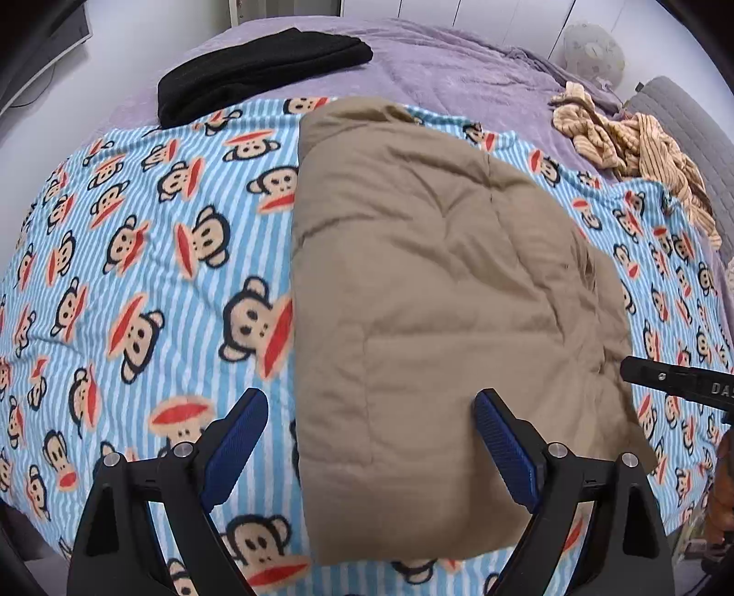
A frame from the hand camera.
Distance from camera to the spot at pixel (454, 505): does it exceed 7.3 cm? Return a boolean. True
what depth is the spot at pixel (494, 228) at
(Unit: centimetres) Roughly 16.0 cm
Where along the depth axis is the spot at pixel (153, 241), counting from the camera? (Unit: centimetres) Roughly 23.7 cm
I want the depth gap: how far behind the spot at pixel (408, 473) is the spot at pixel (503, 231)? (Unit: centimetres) Roughly 5.3 cm
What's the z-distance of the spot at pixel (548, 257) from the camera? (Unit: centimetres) Roughly 15.7 cm
